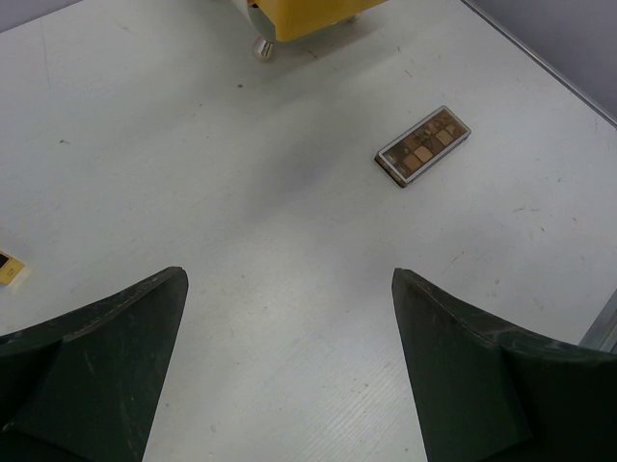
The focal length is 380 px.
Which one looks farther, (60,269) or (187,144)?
(187,144)

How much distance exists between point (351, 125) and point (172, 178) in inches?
8.73

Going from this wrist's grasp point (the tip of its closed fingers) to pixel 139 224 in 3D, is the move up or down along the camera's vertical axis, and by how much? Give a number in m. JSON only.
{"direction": "up", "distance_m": 0.027}

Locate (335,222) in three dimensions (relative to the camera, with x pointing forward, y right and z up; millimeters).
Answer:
(416, 38, 13)

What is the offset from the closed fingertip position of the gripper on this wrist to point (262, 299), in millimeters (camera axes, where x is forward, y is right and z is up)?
(224, -33, -48)

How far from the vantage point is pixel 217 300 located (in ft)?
1.20

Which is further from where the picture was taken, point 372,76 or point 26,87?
point 372,76

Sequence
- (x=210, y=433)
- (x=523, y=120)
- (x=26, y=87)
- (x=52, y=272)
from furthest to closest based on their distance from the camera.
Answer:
(x=523, y=120) → (x=26, y=87) → (x=52, y=272) → (x=210, y=433)

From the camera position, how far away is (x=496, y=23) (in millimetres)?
578

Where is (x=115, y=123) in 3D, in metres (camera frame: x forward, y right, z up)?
(0.418, -0.207, 0.124)

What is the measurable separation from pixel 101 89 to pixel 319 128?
10.07 inches

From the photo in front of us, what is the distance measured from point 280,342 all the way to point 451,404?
0.930 feet

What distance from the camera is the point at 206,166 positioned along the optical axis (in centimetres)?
41.6

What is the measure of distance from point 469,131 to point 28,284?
1.690 ft

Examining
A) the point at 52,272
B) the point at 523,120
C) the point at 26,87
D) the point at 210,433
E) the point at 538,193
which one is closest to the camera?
the point at 210,433

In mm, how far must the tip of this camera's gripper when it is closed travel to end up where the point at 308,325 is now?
234

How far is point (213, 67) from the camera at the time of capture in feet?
1.53

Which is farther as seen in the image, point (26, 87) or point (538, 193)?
point (538, 193)

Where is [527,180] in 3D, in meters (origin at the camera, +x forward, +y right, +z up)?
(0.476, 0.288, 0.069)

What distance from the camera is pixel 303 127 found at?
0.45 m

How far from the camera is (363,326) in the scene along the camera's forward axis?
1.245 ft

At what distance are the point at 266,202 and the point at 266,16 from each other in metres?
0.20

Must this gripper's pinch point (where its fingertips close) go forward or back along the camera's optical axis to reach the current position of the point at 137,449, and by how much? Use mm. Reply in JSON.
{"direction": "back", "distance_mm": 41}

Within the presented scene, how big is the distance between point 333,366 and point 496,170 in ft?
1.05

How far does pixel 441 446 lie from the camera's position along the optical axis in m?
0.10

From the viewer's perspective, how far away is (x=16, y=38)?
43.8 cm

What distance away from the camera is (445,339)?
9.5cm
